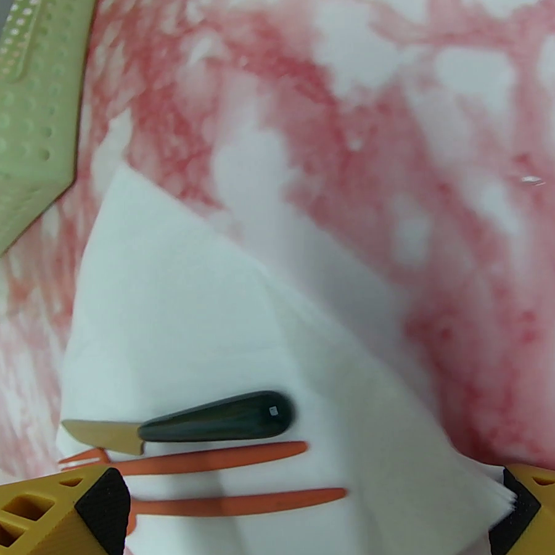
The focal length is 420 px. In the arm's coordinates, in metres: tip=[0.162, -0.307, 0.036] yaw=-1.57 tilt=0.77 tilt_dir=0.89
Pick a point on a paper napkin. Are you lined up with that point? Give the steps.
Paper napkin: at (185, 318)
Going straight down, the gripper lands at: (344, 445)
Gap right in the picture ≈ -0.067 m
Gap up in the picture ≈ 0.035 m
Picture right, in the arm's axes = (cos(yaw), sin(yaw)) = (cos(-1.57), sin(-1.57)) = (0.001, -1.000)
Picture up, in the arm's axes = (-sin(yaw), cos(yaw)) = (1.000, 0.001)
Move = gap right × picture right + gap up × picture up = -0.067 × (0.001, -1.000) + 0.035 × (1.000, 0.001) = (0.035, 0.067) m
Goal = tip + move = (0.162, -0.307) + (0.035, 0.067) = (0.197, -0.240) m
Distance to move = √(0.035² + 0.067²) = 0.076 m
Lined up (within 0.02 m)? 0.076 ≥ 0.02, so no
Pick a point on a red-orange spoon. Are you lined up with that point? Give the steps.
Red-orange spoon: at (242, 504)
Going straight down, the gripper lands at: (344, 445)
Gap right in the picture ≈ -0.040 m
Gap up in the picture ≈ -0.032 m
Picture right, in the arm's axes = (cos(yaw), sin(yaw)) = (cos(-1.57), sin(-1.57)) = (0.001, -1.000)
Picture up, in the arm's axes = (-sin(yaw), cos(yaw)) = (1.000, 0.001)
Move = gap right × picture right + gap up × picture up = -0.040 × (0.001, -1.000) + (-0.032) × (1.000, 0.001) = (-0.032, 0.040) m
Goal = tip + move = (0.162, -0.307) + (-0.032, 0.040) = (0.130, -0.267) m
Distance to move = √((-0.032)² + 0.040²) = 0.051 m
Lined up (within 0.02 m)? 0.051 ≥ 0.02, so no
